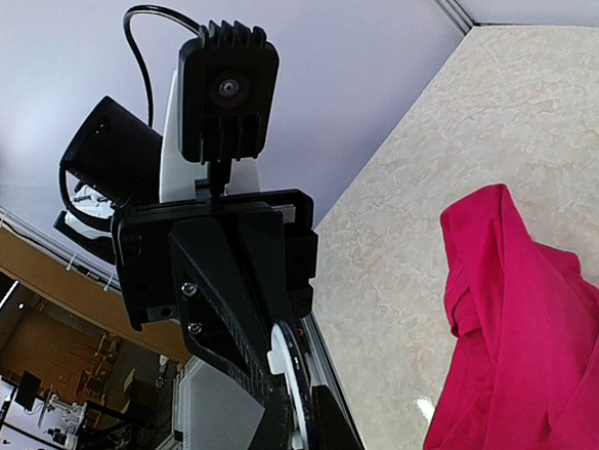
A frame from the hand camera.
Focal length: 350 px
depth of the surface at [210, 116]
(in m) Format: JSON
=> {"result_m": 0.12}
How far away from the viewer does the surface at [81, 333] sit (m)? Format: JSON
=> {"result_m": 4.04}
Measure how much further back the surface at [442, 221] is relative to the surface at [262, 311]. (in m) Format: JSON
=> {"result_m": 0.25}
Work out how far the surface at [389, 295] is from the surface at [262, 311]. (in m) Format: JSON
=> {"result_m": 0.42}
What's the camera depth reading for the surface at [83, 36] (m)? Format: JSON
=> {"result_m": 0.53}
Estimate, in the real 3D scene, the distance from the surface at [81, 333] to the surface at [83, 36]. (in m) Format: JSON
=> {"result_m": 4.76}
Less than 0.6 meters between the lens and the surface at [338, 387]? Format: JSON
=> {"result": true}
